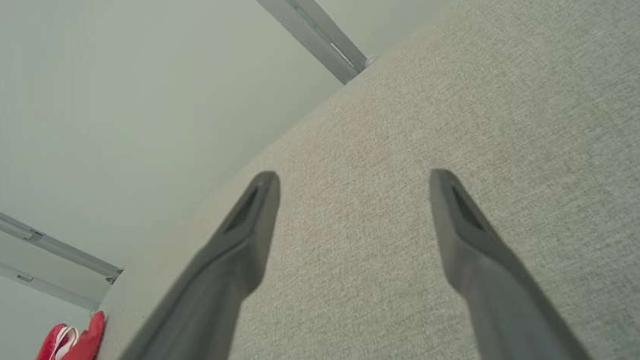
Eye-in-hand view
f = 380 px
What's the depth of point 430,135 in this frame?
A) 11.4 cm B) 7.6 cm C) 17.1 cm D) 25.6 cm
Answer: D) 25.6 cm
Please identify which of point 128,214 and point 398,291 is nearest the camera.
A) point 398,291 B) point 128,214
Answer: A) point 398,291
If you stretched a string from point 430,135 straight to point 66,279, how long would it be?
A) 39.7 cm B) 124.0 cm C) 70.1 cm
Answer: B) 124.0 cm
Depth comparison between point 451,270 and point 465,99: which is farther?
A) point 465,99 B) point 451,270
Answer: A) point 465,99
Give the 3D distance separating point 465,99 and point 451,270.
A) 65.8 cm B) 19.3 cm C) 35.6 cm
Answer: B) 19.3 cm
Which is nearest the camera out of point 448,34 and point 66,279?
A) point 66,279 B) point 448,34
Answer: B) point 448,34
